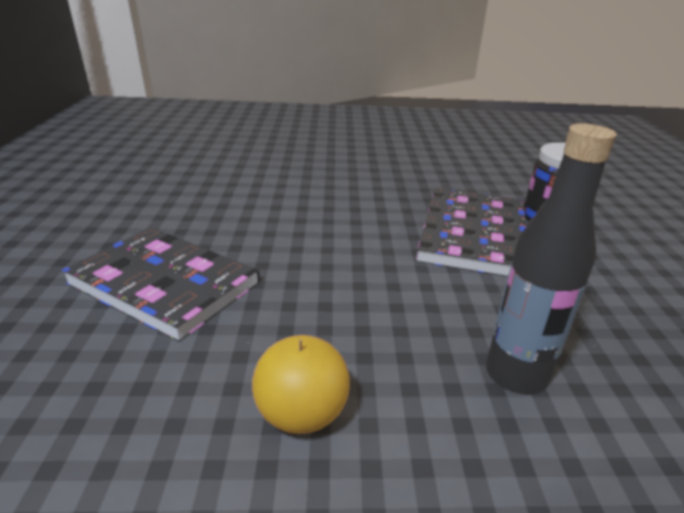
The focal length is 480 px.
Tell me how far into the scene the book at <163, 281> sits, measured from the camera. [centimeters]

roughly 52.9 cm

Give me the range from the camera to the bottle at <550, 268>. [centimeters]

roughly 35.8 cm

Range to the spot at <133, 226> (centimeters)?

roughly 66.7 cm

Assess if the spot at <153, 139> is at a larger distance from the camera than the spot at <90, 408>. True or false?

true

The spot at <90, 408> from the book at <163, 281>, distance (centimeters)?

roughly 15.8 cm

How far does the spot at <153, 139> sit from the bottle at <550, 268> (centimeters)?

roughly 82.6 cm

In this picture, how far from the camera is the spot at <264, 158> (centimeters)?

roughly 89.2 cm

